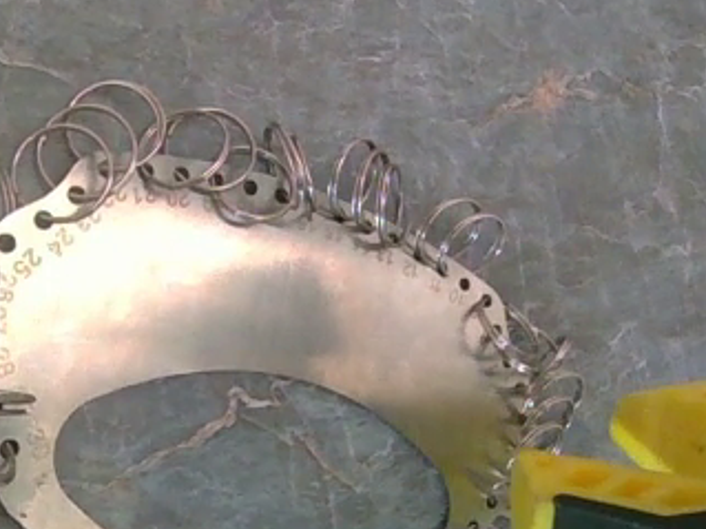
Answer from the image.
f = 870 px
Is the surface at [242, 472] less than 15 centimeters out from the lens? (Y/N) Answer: N
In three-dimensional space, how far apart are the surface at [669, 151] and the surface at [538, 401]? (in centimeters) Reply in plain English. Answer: Taking depth into account, the surface at [669, 151] and the surface at [538, 401] are 11.8 centimeters apart.
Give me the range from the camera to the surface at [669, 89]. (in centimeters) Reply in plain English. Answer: The camera is separated from the surface at [669, 89] by 33.6 centimeters.
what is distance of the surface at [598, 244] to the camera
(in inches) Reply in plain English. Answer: The distance from the camera to the surface at [598, 244] is 11.9 inches.
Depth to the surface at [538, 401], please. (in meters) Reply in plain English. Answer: Along the camera's viewing axis, the surface at [538, 401] is 0.276 meters out.
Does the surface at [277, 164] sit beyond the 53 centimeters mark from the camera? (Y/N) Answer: N
